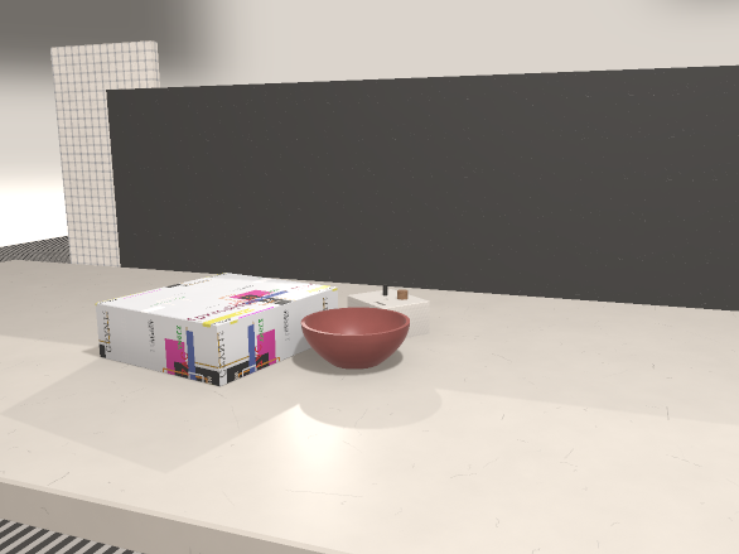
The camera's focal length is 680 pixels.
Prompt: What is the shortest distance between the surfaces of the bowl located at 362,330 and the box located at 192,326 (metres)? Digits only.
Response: 0.01

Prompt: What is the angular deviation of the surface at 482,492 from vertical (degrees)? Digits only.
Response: 90

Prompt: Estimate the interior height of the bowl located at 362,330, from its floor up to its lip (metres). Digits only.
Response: 0.04

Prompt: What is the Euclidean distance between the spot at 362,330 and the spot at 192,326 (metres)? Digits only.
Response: 0.18

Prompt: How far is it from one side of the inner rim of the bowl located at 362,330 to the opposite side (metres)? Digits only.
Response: 0.10

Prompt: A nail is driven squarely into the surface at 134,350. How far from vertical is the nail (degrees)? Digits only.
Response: 90

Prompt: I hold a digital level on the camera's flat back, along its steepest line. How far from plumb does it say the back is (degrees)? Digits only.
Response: 11

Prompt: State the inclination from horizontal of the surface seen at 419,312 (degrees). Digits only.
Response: 90

